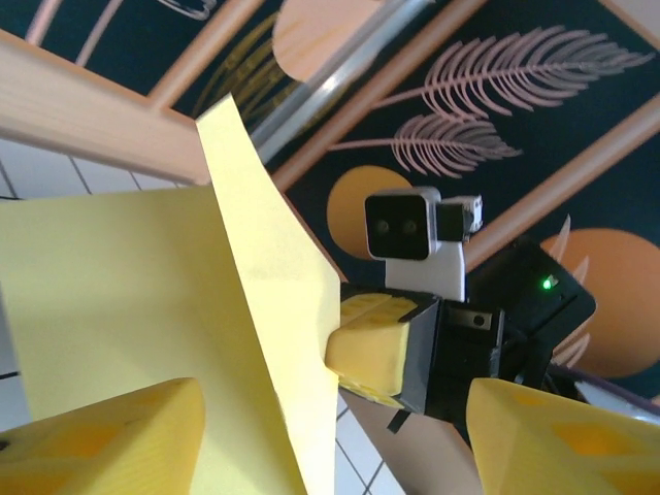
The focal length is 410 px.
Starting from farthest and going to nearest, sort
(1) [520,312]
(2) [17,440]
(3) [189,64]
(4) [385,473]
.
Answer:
(4) [385,473]
(3) [189,64]
(1) [520,312]
(2) [17,440]

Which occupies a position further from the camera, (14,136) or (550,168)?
(550,168)

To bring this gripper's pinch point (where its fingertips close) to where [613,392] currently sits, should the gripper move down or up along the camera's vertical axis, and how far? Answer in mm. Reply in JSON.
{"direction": "down", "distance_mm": 79}

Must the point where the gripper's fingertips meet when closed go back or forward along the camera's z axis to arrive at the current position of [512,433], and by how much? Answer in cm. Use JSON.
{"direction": "back", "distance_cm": 2.0}

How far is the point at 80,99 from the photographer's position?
0.535m

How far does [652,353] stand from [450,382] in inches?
22.57

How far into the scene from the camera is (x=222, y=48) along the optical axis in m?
0.613

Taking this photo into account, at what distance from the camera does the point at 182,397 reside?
0.268 feet

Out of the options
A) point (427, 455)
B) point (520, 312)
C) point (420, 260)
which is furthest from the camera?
point (427, 455)

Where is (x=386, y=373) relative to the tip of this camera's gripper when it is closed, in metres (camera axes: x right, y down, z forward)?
(0.024, 0.021, 0.087)

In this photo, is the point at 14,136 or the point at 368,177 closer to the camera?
the point at 14,136

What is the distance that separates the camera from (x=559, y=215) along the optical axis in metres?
0.660

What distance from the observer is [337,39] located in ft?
2.502

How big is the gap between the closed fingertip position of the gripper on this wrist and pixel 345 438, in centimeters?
59.5

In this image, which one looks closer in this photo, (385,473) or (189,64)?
(189,64)

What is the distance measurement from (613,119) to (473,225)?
56.3 cm

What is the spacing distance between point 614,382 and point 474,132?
45.8cm

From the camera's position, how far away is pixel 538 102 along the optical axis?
2.219ft

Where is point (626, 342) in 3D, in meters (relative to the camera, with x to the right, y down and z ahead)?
(0.457, 0.142, 0.618)

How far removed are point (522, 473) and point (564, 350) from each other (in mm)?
687

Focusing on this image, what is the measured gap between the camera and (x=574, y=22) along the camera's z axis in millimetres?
656

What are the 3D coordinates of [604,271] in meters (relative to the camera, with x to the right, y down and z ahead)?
(0.434, 0.034, 0.633)

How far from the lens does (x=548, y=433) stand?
0.219 ft

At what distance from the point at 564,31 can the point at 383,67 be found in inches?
12.02

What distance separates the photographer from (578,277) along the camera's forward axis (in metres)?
0.646

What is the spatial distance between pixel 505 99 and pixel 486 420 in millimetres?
731

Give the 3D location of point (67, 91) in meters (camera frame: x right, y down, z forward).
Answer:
(-0.332, -0.202, 0.515)
